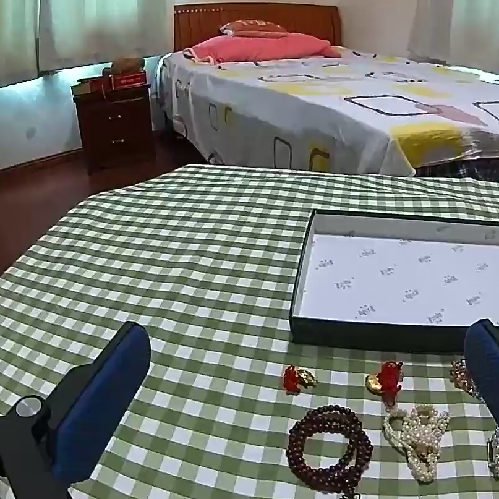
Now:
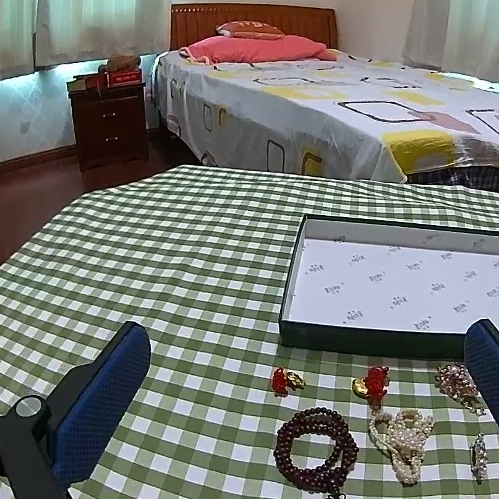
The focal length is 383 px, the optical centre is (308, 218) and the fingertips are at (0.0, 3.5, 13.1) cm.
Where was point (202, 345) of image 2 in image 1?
[211, 344]
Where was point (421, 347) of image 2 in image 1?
[434, 341]
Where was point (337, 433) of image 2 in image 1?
[350, 431]
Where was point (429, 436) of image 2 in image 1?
[445, 432]
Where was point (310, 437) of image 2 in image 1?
[323, 435]
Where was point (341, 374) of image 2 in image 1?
[354, 370]
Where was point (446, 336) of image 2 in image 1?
[459, 330]
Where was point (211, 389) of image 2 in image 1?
[221, 388]
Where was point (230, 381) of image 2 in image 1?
[240, 380]
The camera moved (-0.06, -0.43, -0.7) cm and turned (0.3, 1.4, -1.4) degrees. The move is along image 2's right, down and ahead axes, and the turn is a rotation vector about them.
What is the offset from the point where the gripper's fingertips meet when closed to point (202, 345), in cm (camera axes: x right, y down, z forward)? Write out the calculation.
Match in image 1: (211, 344)
Lens distortion: too large to triangulate
Estimated depth ≈ 34.3 cm
Right of the camera ≈ -10.2 cm
Down from the camera ≈ 12.2 cm
Offset = (right, down, depth) - fingertips = (-10.2, 12.2, 34.3) - (0.0, 3.5, 13.1) = (-10.2, 8.7, 21.2) cm
Between the fingers? no
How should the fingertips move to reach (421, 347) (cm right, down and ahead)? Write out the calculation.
Match in image 1: (434, 341)
Lens distortion: too large to triangulate
Estimated depth ≈ 33.1 cm
Right of the camera ≈ 10.5 cm
Down from the camera ≈ 12.0 cm
Offset = (right, down, depth) - fingertips = (10.5, 12.0, 33.1) - (0.0, 3.5, 13.1) = (10.5, 8.5, 20.0) cm
Between the fingers? no
